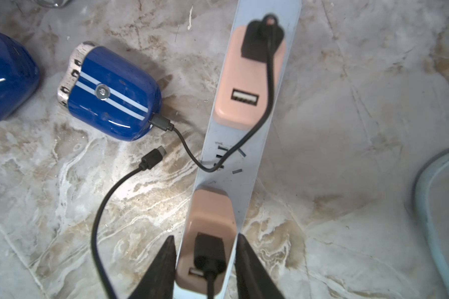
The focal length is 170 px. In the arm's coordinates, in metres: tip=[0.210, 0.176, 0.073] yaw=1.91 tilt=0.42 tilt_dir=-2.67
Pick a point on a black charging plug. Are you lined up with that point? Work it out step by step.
Black charging plug: pixel (210, 259)
Going straight down, the gripper lands at: (206, 243)
Error right in the picture ≈ 0.003 m
Error up in the picture ≈ 0.006 m (measured in the arm's xy plane; from this camera angle, the point appears below the landing spot)
Picture right, in the arm's axes = (cos(yaw), sin(yaw)) = (cos(1.91), sin(1.91)) = (-0.333, 0.943)
Picture up, in the arm's axes = (-sin(yaw), cos(yaw)) = (-0.943, -0.333)
Move = error right × picture right + error up × picture up = 0.003 × (-0.333, 0.943) + 0.006 × (-0.943, -0.333) = (-0.007, 0.001) m
New position = tip + move = (0.210, 0.176) + (-0.007, 0.001) = (0.203, 0.177) m
Distance to move = √((-0.007)² + 0.001²) = 0.007 m
Lined up (within 0.02 m)? 0.007 < 0.02, so yes
